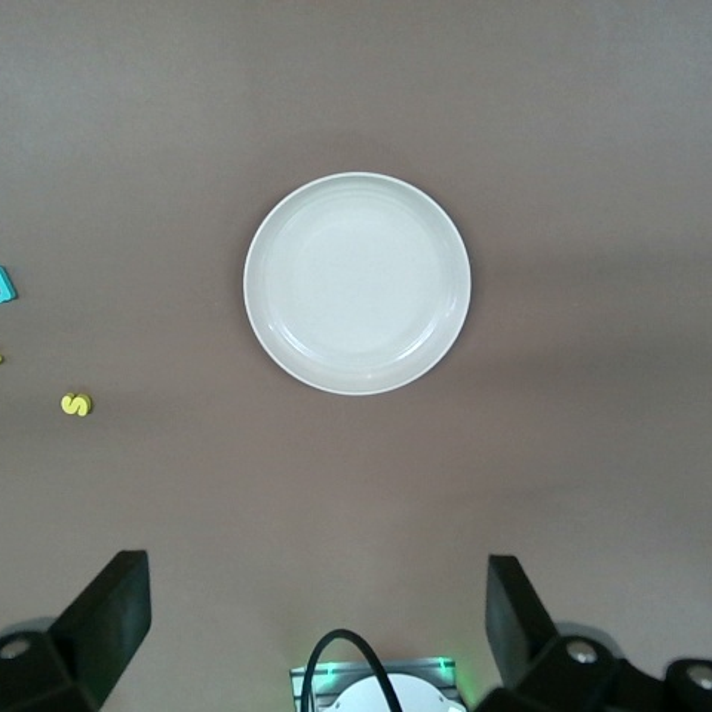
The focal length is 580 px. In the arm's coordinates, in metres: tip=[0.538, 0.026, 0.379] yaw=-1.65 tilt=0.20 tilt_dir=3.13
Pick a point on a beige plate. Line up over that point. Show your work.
Beige plate: pixel (358, 282)
Where the gripper would land: (339, 295)
Gap right in the picture ≈ 0.017 m
Gap up in the picture ≈ 0.011 m
Picture right, in the arm's axes = (cos(yaw), sin(yaw)) = (cos(-1.65), sin(-1.65)) = (-0.079, -0.997)
Picture up, in the arm's axes = (-sin(yaw), cos(yaw)) = (0.997, -0.079)
Move = gap right × picture right + gap up × picture up = 0.017 × (-0.079, -0.997) + 0.011 × (0.997, -0.079) = (0.010, -0.018) m
Goal = tip + move = (0.538, 0.026) + (0.010, -0.018) = (0.548, 0.008) m
Length of the move = √(0.010² + (-0.018)²) = 0.021 m
Lined up before the move (within 0.02 m)? 0.021 ≥ 0.02, so no
